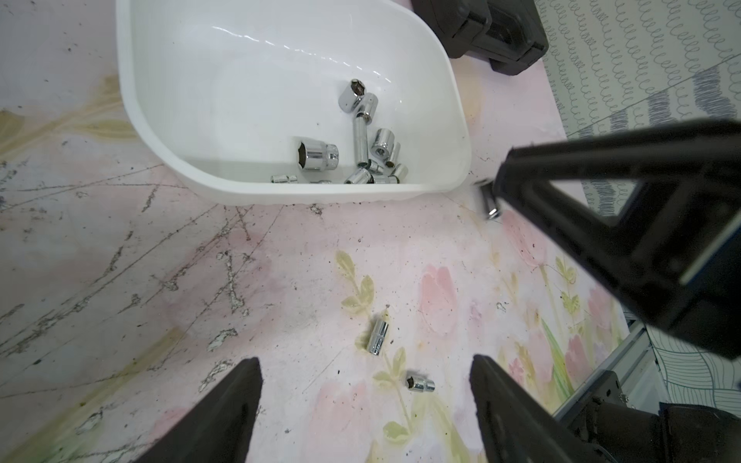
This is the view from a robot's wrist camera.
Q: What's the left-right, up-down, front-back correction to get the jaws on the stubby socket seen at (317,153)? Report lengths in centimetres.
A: left by 4, up by 4 and forward by 15
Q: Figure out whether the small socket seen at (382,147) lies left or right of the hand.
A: right
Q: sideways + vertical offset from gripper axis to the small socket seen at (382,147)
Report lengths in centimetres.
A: right by 2 and up by 4
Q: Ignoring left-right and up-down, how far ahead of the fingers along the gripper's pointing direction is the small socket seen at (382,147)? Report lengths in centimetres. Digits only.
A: 20
